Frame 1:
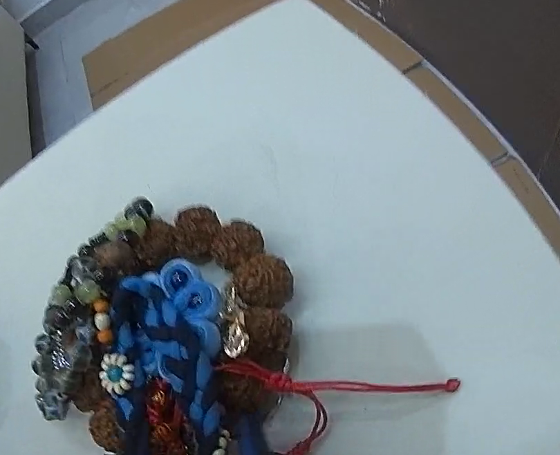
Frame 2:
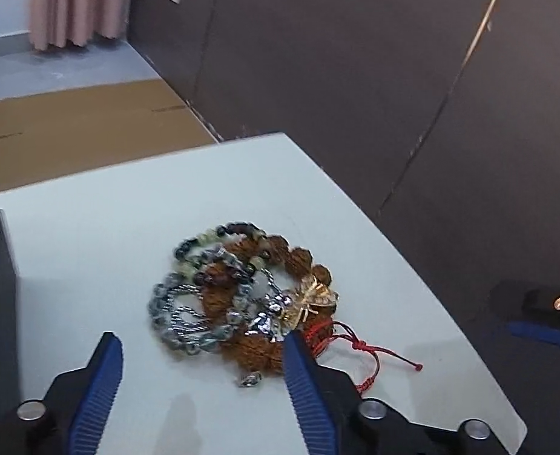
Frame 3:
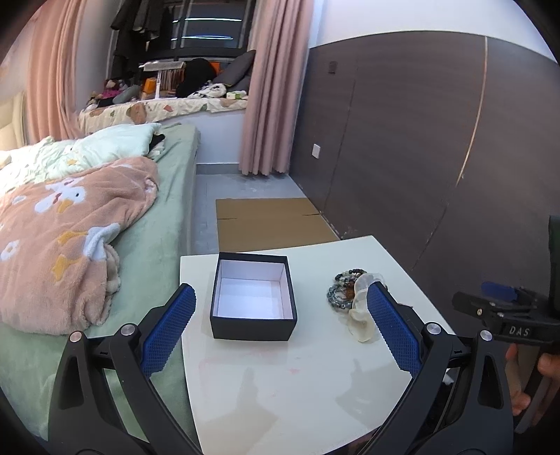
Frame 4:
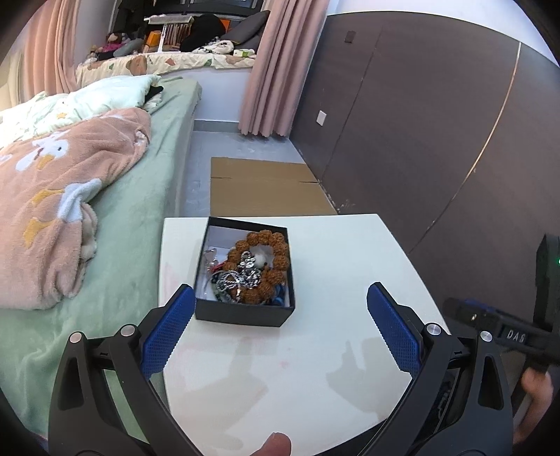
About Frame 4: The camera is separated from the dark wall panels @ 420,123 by 63.8 cm.
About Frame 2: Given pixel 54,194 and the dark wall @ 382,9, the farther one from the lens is the dark wall @ 382,9.
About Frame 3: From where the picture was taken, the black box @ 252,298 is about 32.1 cm away.
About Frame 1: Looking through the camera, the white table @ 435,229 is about 14.6 cm away.
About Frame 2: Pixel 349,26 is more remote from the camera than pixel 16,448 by 62.2 cm.
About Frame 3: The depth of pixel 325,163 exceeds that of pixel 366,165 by 36.9 cm.
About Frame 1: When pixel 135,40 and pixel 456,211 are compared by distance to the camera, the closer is pixel 456,211.
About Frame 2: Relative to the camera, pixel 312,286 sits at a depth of 23.4 cm.
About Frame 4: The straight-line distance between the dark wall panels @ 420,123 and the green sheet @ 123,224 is 96.2 cm.
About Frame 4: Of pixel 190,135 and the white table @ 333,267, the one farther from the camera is pixel 190,135.
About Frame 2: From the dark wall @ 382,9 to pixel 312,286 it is 60.8 cm.
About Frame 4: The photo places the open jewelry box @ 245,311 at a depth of 20.4 cm.
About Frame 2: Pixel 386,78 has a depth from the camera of 64.7 cm.
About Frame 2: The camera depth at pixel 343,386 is 8.8 cm.
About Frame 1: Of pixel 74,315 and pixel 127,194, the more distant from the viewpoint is pixel 127,194.
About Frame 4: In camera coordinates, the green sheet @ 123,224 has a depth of 28.1 cm.
